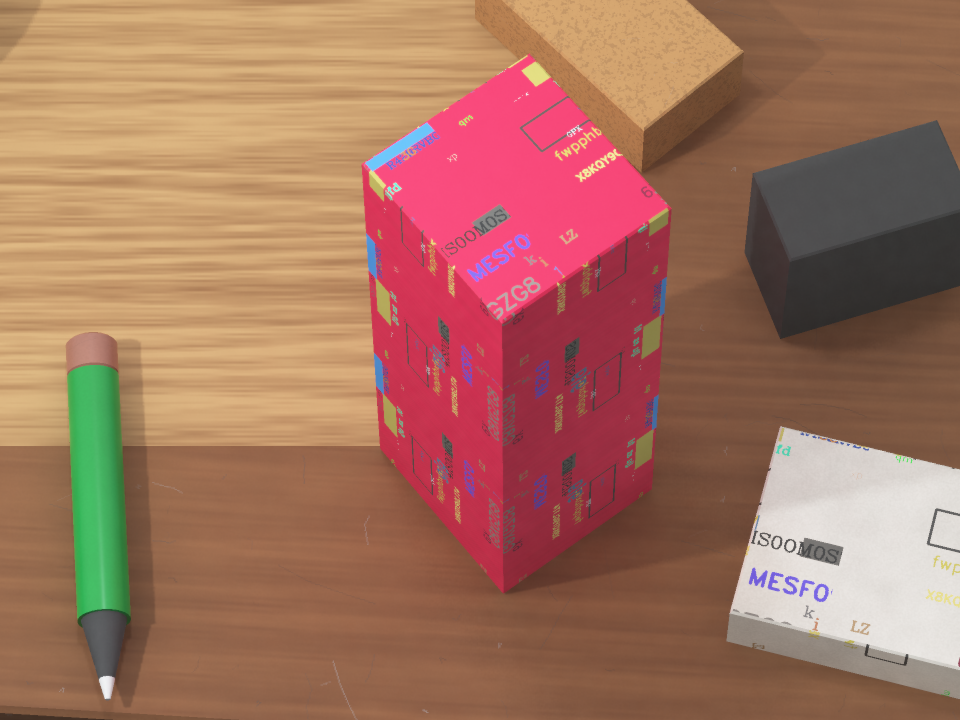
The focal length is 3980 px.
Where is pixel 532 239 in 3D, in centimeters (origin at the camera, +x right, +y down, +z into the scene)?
(1.6, -3.7, 122.8)

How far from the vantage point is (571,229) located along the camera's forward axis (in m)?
1.23

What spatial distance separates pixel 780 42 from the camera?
1496 mm

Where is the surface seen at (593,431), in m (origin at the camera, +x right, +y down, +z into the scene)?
(0.038, 0.024, 1.331)

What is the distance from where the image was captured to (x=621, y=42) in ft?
4.79

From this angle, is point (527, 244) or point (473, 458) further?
point (473, 458)

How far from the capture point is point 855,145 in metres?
1.41

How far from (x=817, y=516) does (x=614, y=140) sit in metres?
0.18

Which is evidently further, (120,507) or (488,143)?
(120,507)

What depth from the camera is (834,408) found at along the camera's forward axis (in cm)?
142.4

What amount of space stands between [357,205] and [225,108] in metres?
0.07

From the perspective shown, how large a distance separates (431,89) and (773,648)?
0.26 m

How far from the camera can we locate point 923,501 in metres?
1.38

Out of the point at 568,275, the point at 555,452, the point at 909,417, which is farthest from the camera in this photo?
the point at 909,417

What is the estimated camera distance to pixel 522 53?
1.49m

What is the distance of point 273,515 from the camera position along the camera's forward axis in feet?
4.61

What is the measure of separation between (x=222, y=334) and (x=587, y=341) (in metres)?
0.21
